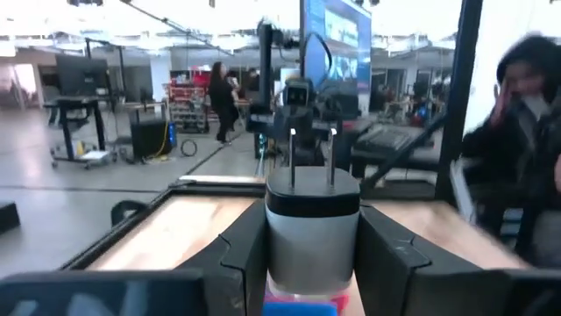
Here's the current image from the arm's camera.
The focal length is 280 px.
how far is the white plug adapter at (x=312, y=223) from the person at (x=530, y=150) in real life
0.87 metres
dist pixel (x=264, y=53) to pixel (x=141, y=14)?
4.68 metres
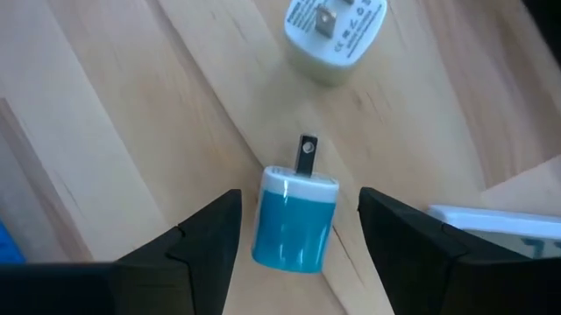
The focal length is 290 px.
how far is the pale green charger at (x=337, y=35) from the blue plug-in charger at (x=294, y=218) in real life
0.06 metres
dist pixel (x=246, y=64) to pixel (x=483, y=84)?
0.10 metres
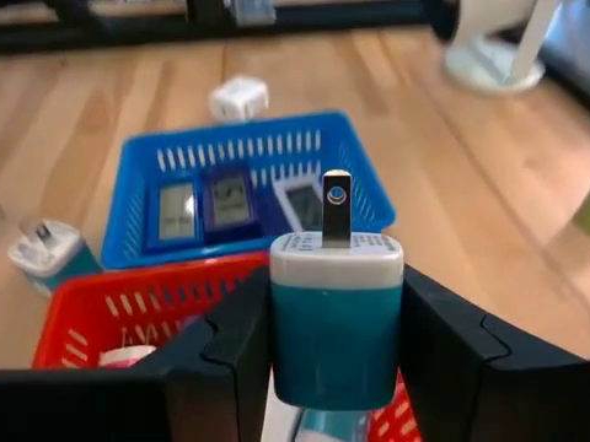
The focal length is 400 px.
how far is the teal charger at (x=337, y=322) from pixel (x=264, y=190) in real life
0.22 metres
dist the red tray at (x=111, y=322) to pixel (x=173, y=90)?
0.30 metres
